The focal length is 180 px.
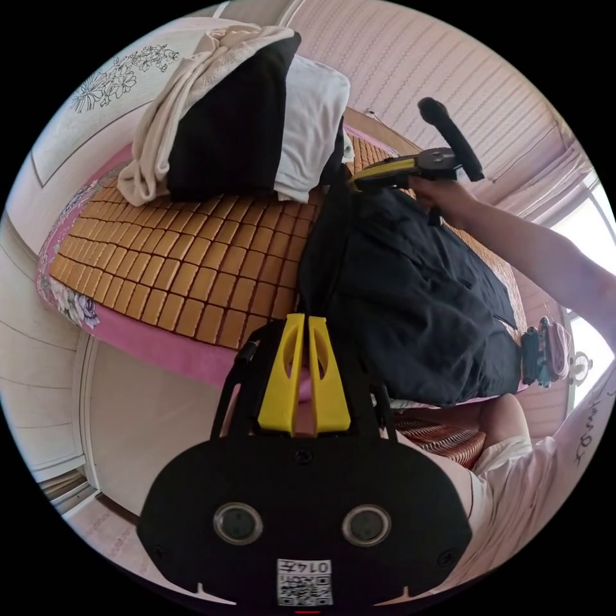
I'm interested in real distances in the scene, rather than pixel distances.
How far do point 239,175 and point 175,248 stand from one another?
12.6 cm

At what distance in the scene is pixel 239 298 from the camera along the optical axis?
0.20 meters

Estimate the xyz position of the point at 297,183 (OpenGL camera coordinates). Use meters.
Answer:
(-0.020, 0.186, -0.219)

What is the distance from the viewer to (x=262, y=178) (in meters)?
0.17

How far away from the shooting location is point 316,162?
0.692ft

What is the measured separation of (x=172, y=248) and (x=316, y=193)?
26.7cm

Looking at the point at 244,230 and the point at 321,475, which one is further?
the point at 244,230

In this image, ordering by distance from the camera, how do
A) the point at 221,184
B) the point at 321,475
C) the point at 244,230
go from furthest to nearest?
1. the point at 244,230
2. the point at 221,184
3. the point at 321,475

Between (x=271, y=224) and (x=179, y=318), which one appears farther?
(x=271, y=224)

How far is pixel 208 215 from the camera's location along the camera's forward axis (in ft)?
0.73

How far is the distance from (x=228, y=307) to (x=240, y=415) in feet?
0.52

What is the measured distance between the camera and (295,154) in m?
0.19

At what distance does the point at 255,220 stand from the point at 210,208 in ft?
0.26

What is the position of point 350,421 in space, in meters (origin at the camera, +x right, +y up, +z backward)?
(0.015, -0.042, -0.062)

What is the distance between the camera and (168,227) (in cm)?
19.6

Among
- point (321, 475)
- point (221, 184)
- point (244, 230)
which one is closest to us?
point (321, 475)

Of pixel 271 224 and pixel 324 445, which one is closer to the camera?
pixel 324 445

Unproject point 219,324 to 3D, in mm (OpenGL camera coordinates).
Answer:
(-104, -12, -189)

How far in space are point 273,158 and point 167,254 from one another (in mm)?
180

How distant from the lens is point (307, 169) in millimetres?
211

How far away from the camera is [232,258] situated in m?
0.22

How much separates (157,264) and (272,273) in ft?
0.52

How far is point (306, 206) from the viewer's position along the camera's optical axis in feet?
0.93
